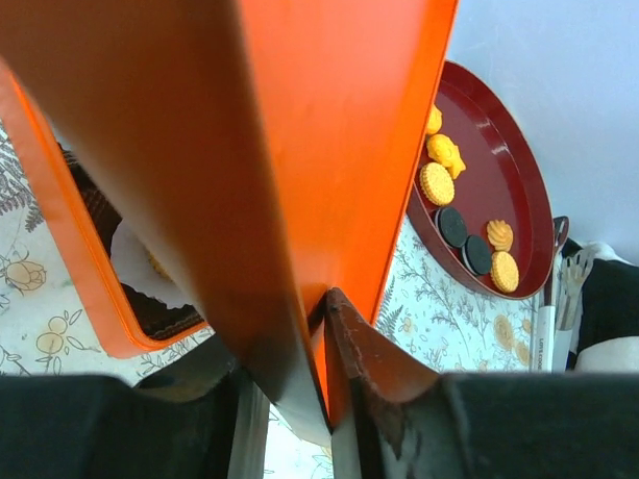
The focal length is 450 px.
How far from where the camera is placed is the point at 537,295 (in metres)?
0.589

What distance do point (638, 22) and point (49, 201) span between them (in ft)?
1.992

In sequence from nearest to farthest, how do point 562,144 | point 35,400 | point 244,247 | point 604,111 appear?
point 35,400, point 244,247, point 604,111, point 562,144

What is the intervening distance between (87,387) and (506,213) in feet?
2.057

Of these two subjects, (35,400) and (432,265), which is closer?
(35,400)

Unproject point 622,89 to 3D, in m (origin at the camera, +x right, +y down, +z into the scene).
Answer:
(0.364, -0.181, 0.553)

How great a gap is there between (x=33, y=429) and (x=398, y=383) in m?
0.054

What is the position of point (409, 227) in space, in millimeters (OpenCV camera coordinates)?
(90, -12, 461)

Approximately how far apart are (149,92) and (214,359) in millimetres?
58

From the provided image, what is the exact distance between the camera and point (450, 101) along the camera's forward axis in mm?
588

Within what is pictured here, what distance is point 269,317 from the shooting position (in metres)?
0.074

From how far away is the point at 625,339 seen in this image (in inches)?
19.63

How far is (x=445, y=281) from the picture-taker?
47.3 cm

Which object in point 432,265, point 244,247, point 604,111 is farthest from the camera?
point 604,111

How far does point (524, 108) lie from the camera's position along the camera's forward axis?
0.621 metres

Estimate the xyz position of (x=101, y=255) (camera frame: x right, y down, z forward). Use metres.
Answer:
(-0.104, 0.008, 0.211)

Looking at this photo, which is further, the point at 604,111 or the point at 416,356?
the point at 604,111

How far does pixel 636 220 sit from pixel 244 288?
2.395ft

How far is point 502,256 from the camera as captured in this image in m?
0.533

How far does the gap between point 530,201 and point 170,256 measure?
0.653 meters

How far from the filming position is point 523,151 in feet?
2.102

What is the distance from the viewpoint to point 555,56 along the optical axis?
567mm

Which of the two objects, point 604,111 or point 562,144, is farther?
point 562,144
